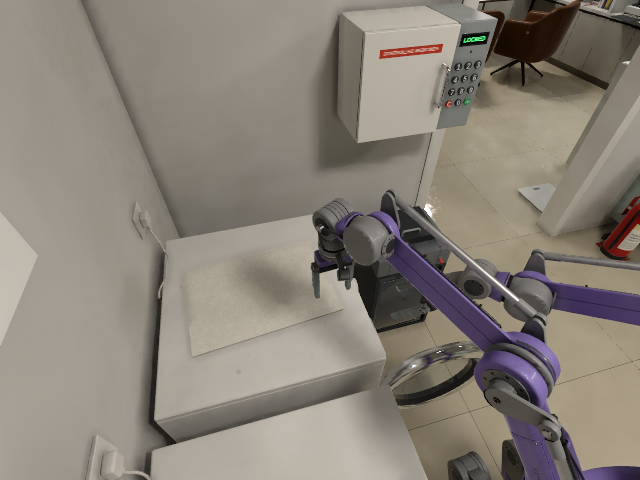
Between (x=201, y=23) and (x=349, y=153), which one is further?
(x=349, y=153)

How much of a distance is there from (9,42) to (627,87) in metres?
2.397

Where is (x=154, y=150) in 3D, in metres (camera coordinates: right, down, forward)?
(-0.604, -0.327, 1.273)

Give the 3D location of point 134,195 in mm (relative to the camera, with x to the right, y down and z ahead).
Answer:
(-568, -136, 1067)

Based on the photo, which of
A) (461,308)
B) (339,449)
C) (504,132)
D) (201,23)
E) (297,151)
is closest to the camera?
(461,308)

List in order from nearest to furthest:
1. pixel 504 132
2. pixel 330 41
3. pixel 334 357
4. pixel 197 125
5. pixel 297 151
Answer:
1. pixel 334 357
2. pixel 330 41
3. pixel 197 125
4. pixel 297 151
5. pixel 504 132

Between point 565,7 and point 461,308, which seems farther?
point 565,7

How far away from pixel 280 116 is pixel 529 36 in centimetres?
395.8

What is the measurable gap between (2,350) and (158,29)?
3.160 feet

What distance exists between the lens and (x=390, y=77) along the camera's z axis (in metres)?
1.062

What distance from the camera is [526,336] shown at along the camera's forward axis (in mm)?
539

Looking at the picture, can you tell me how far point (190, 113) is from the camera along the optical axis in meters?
1.216

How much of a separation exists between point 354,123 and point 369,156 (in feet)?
1.232

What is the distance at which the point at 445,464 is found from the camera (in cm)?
145.5

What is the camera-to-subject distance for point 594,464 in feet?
4.755

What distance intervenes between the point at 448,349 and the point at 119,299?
0.946m

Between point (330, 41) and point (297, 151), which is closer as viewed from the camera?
point (330, 41)

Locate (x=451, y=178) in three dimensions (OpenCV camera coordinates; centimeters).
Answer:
(108.7, -50.9, 288.3)

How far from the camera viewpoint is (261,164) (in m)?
1.428

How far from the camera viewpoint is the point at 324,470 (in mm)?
722

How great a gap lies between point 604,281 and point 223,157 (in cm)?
230.9

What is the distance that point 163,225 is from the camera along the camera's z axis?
4.391 feet

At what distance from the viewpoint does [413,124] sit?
120.0 cm
